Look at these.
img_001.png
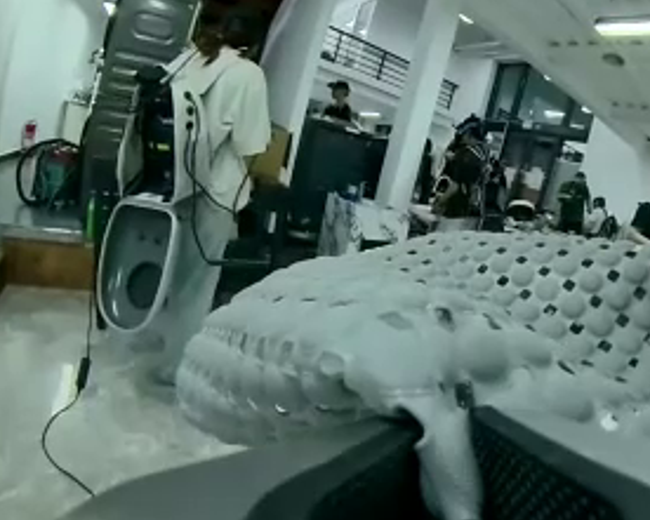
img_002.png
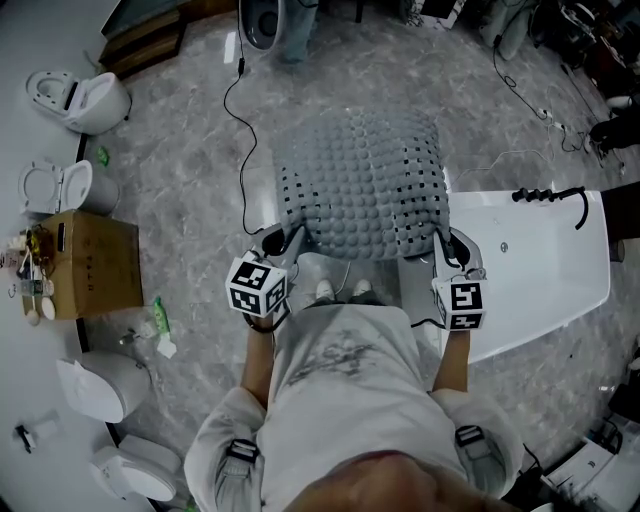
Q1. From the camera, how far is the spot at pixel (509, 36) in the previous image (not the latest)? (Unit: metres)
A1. 2.55 m

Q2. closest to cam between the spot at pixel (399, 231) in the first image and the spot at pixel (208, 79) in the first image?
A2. the spot at pixel (208, 79) in the first image

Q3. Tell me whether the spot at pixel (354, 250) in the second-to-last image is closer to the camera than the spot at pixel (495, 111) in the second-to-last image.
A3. yes

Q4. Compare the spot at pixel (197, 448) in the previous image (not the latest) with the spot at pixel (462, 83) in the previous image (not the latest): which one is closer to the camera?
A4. the spot at pixel (197, 448) in the previous image (not the latest)

